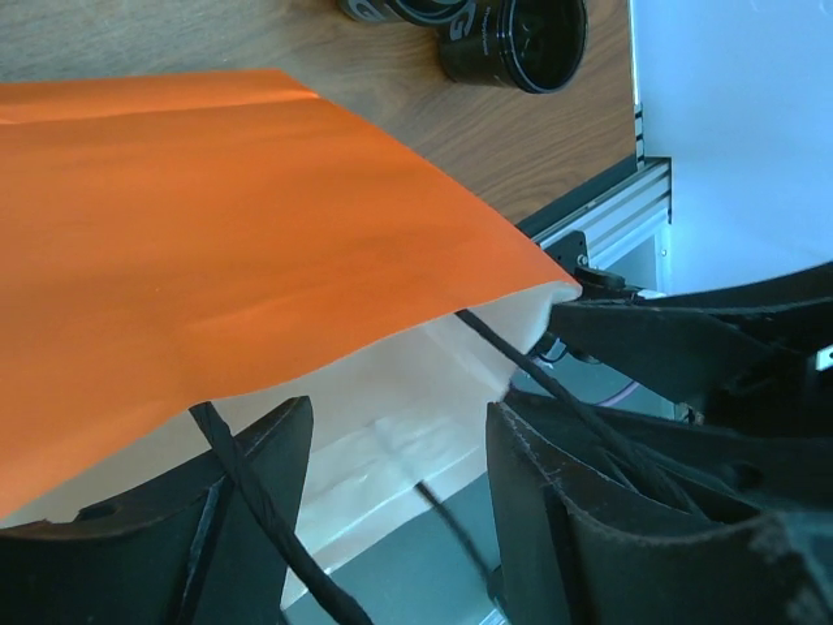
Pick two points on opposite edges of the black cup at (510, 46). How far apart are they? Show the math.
Physical span ≈ 12.2 cm
Edges: (439, 46), (585, 46)
Span in the image = 585 − 439 = 146 px
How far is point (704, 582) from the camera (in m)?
0.041
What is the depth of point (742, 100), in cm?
59.6
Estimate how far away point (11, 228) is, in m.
0.180
